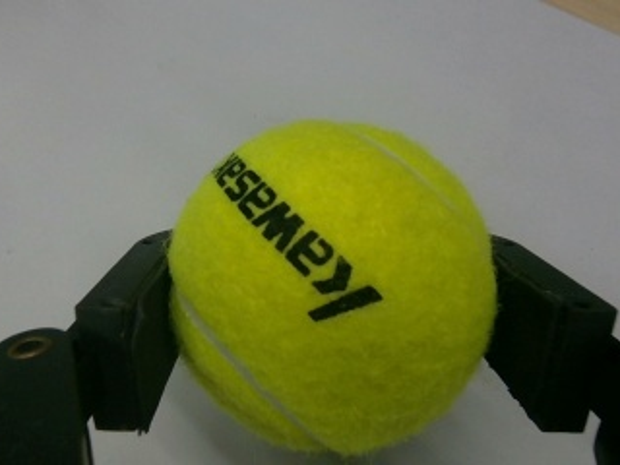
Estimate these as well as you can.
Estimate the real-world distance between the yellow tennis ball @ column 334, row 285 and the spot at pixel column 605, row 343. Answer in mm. Looks like 45 millimeters.
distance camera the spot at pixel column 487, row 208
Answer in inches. Somewhere near 6.0 inches.
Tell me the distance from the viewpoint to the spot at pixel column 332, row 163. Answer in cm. About 7.0 centimeters from the camera.
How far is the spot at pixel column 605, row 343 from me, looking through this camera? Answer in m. Estimated at 0.070 meters.
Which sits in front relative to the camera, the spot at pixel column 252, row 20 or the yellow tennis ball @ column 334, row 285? That would be the yellow tennis ball @ column 334, row 285.
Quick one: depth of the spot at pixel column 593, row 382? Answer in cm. It's roughly 7.2 centimeters from the lens.
